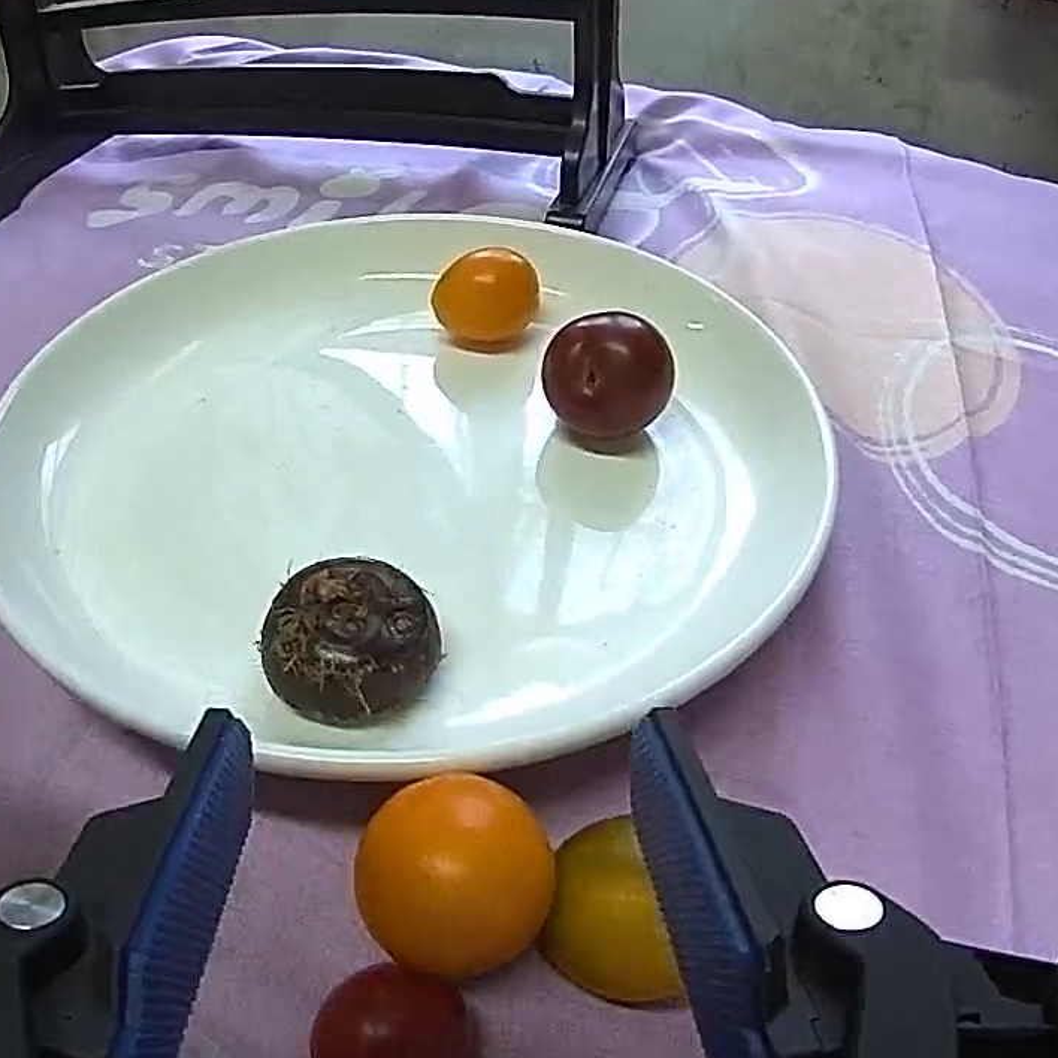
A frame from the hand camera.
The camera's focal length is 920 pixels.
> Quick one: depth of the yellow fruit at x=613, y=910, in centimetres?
about 15.7 centimetres
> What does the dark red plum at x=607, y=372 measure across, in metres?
about 0.041 metres
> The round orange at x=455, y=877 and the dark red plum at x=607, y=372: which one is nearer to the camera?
the round orange
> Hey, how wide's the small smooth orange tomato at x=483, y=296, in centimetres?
about 4.0 centimetres
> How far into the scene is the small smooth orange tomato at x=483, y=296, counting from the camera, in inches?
about 12.6 inches
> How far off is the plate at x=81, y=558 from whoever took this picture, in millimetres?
about 255 millimetres
